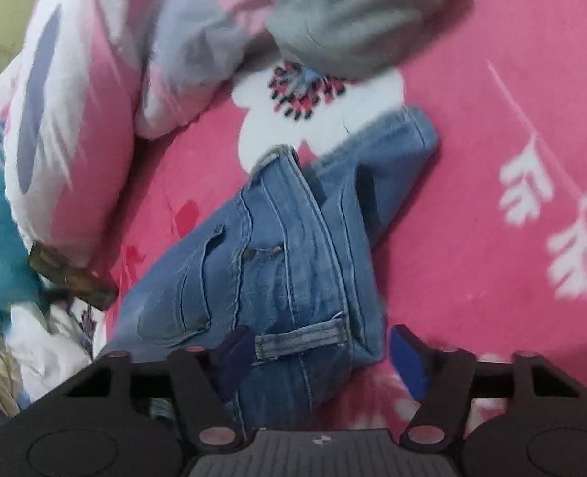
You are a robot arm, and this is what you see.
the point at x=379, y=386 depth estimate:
19.1 cm
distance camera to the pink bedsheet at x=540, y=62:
17.9 cm
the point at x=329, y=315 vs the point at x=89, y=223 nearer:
the point at x=329, y=315
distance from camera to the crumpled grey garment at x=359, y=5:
21.3 cm
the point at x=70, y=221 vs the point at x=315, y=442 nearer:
the point at x=315, y=442
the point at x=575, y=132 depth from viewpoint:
15.6 cm
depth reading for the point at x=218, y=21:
30.1 cm
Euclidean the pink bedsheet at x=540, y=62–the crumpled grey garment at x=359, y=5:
13.5 cm
